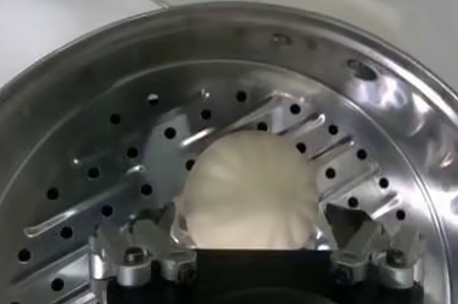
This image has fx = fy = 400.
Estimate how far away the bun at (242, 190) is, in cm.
21.6
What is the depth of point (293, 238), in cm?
19.8
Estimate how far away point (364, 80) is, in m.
0.216
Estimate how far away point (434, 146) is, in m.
0.216
